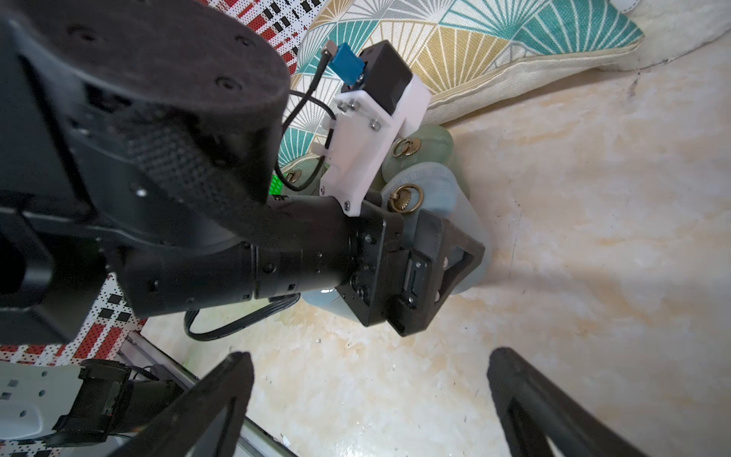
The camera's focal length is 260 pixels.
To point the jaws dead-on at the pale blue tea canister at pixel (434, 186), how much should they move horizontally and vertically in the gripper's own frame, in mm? To center the pale blue tea canister at pixel (434, 186) on the tool axis, the gripper moves 48 mm to the right and 29 mm up.
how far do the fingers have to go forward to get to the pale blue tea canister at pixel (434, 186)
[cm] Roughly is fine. 11 cm forward.
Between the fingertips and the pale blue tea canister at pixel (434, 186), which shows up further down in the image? In the image, the fingertips appear further down.
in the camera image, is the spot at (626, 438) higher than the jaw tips No.
